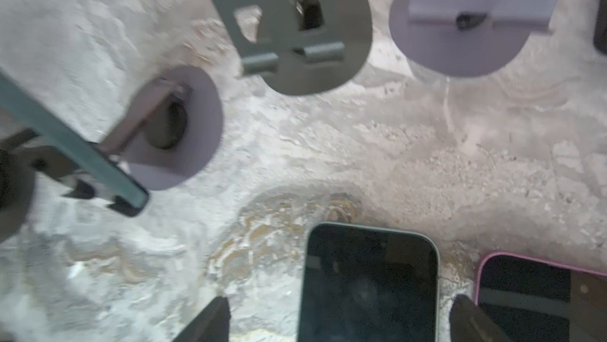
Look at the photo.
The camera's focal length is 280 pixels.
- Which way is the pink-edged phone located at (578, 317) from the hand, and how far along each of the hand's axes?
- Right: 10.6 centimeters, down: 3.1 centimeters and forward: 2.1 centimeters
